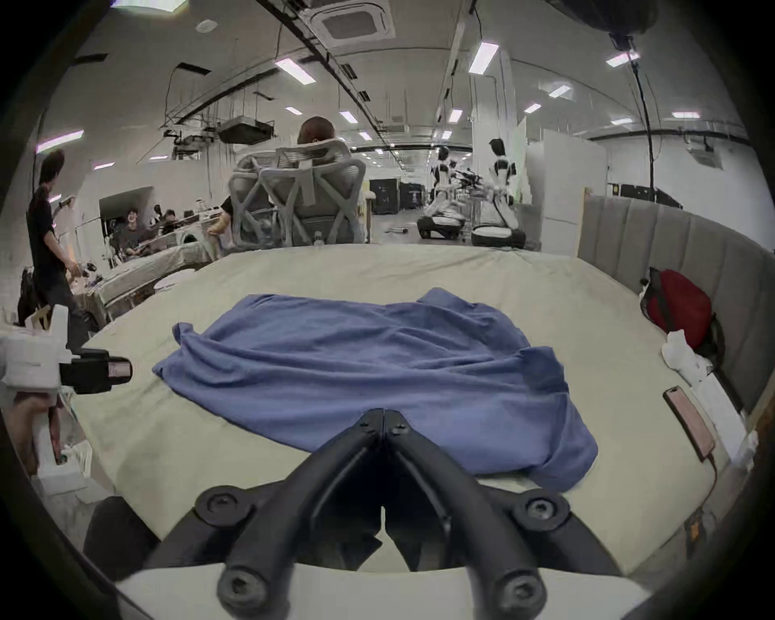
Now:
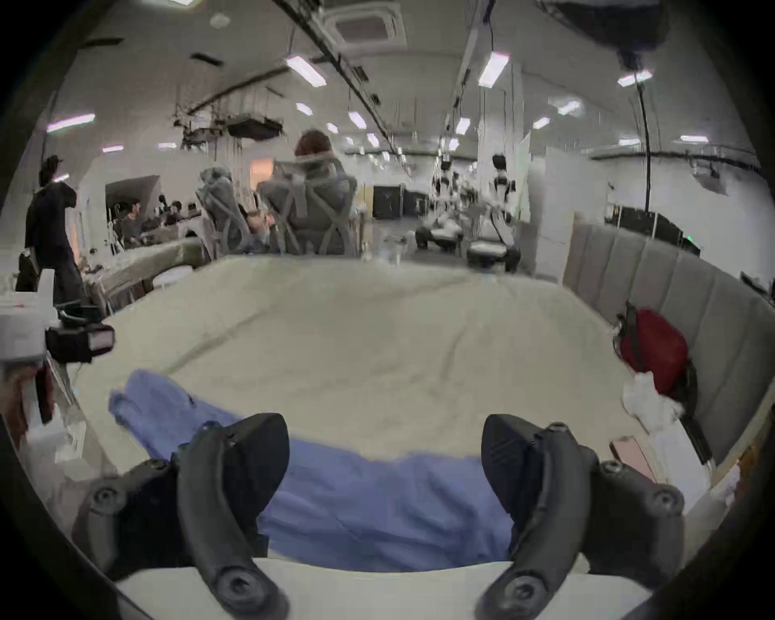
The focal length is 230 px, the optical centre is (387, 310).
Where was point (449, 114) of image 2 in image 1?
[440, 106]
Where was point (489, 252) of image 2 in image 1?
[495, 235]
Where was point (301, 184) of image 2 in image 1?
[308, 171]
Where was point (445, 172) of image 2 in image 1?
[442, 160]
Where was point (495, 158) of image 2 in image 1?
[493, 142]
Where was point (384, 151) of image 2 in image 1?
[376, 147]
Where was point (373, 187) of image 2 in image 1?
[370, 181]
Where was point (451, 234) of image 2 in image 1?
[454, 221]
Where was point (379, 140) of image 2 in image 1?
[371, 136]
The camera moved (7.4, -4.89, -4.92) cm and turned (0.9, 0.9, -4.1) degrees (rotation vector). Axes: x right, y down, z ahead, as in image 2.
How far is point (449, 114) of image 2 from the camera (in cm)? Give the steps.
Same point in image 1: (440, 106)
Lens distortion: too large to triangulate
Estimated depth ≈ 577.2 cm
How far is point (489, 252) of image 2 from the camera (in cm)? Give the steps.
Same point in image 1: (495, 235)
Lens distortion: too large to triangulate
Estimated depth ≈ 264.1 cm
